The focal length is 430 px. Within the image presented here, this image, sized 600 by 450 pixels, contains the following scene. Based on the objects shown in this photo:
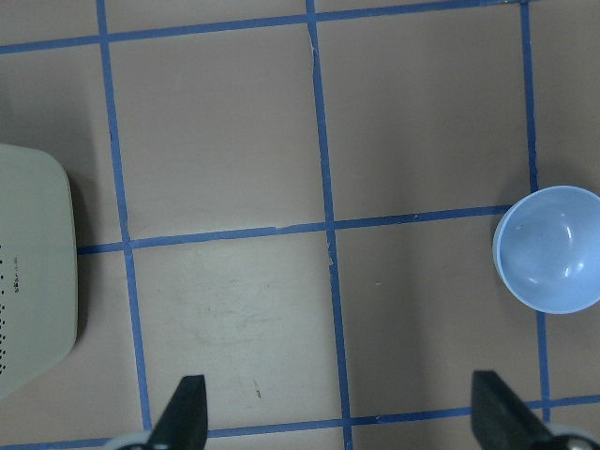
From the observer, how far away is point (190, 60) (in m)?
0.50

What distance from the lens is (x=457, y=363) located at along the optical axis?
20.41 inches

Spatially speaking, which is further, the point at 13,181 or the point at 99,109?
the point at 99,109

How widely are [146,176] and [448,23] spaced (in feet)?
1.27

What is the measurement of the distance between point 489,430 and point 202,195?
426 millimetres

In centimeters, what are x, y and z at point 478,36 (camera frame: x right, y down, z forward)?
(20.0, -21.7, 49.3)

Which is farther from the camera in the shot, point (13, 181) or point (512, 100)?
point (512, 100)

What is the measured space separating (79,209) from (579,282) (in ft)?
1.89

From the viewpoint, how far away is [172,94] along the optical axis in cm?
49.9

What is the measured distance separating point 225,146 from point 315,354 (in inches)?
10.51

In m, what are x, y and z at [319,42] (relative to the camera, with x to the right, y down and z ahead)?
(0.019, -0.209, 0.494)

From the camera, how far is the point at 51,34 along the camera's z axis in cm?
49.5

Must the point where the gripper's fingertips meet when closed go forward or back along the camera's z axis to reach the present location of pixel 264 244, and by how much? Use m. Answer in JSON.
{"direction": "forward", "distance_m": 0.349}

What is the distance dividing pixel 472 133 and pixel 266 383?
1.247ft

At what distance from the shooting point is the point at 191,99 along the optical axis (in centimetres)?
49.9

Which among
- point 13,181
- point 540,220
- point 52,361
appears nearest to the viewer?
point 13,181

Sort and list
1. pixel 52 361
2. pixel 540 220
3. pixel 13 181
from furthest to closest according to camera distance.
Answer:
pixel 540 220 > pixel 52 361 > pixel 13 181

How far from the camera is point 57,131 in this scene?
1.648ft

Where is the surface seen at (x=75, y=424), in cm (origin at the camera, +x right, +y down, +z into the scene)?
(-27.5, 23.9, 52.5)

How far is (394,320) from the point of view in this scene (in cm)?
51.5

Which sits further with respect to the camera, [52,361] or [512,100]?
[512,100]

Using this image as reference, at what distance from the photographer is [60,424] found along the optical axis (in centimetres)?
52.5

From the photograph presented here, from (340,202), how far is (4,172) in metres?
0.34

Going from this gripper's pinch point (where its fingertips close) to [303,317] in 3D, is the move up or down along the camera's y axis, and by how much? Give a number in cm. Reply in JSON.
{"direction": "down", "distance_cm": 5.0}

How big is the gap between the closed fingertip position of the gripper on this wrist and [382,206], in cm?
36.4

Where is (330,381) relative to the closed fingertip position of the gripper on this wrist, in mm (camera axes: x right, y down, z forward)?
(21, 127, 360)

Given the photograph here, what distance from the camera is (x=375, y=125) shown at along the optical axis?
500mm
